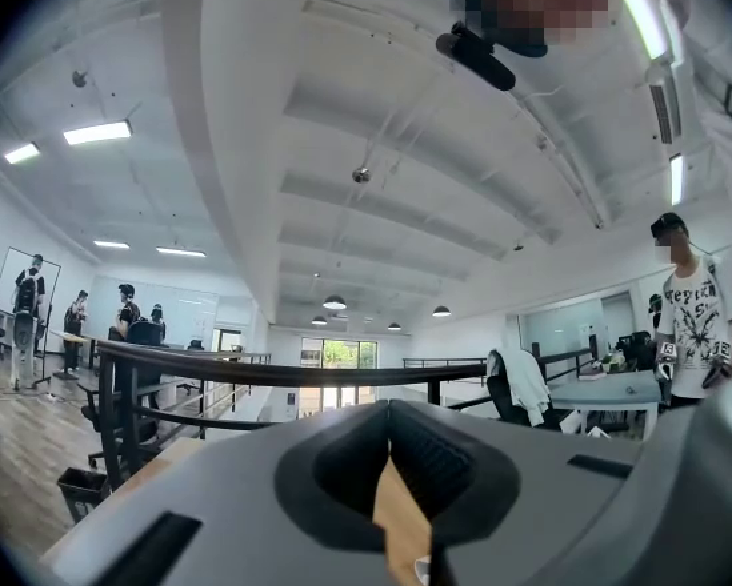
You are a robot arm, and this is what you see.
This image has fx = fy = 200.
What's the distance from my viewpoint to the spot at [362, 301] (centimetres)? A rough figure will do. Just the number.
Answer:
781
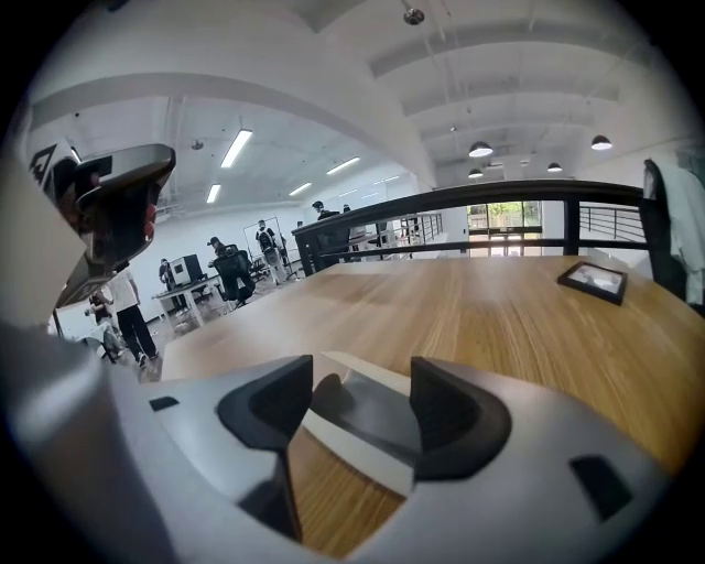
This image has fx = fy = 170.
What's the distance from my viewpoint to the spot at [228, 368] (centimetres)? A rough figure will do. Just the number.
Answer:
21
